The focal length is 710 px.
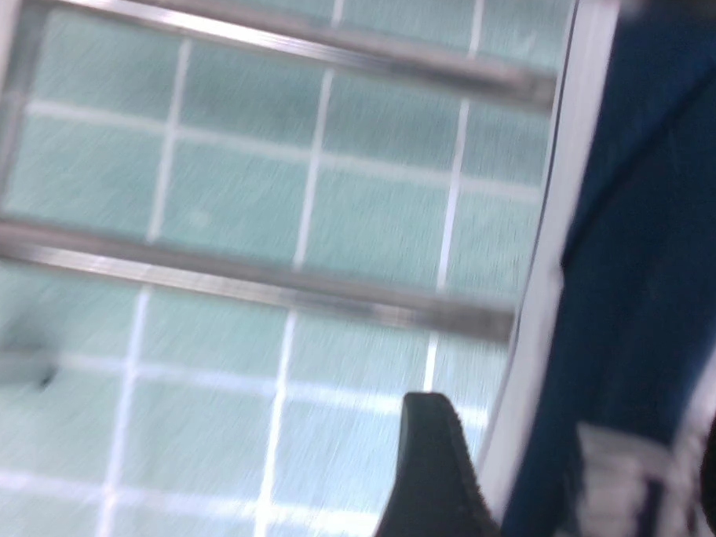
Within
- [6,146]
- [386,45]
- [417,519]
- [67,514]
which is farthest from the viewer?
[67,514]

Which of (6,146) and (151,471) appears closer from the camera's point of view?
(6,146)

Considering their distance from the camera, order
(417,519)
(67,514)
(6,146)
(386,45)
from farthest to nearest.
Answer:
(67,514) → (386,45) → (6,146) → (417,519)

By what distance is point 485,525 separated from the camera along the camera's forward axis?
8.5 centimetres

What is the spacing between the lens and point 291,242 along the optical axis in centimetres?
23.5

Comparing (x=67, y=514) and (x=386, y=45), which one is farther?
(x=67, y=514)

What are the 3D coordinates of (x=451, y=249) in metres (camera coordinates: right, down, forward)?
(0.031, -0.007, 0.243)

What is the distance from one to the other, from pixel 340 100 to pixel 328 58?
6.6 cm

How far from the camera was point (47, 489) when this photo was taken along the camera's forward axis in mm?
213

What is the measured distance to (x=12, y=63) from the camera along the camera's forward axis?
15.1 cm

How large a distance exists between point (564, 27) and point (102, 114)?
6.51 inches

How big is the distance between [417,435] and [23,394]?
16.2cm

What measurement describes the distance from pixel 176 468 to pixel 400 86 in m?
0.15

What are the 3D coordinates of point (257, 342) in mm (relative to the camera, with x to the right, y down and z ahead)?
(-33, 24, 229)

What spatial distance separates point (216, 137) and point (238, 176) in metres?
0.01

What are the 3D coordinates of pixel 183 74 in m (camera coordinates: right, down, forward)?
(-0.059, -0.065, 0.236)

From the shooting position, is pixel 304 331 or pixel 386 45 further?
pixel 304 331

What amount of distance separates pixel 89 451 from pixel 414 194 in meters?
0.14

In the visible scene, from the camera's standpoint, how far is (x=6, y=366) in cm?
17.4

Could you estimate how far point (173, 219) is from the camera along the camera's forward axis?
0.751 feet

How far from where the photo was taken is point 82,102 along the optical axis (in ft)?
0.75

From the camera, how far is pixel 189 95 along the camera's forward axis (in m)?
0.23

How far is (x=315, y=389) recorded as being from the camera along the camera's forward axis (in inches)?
9.06
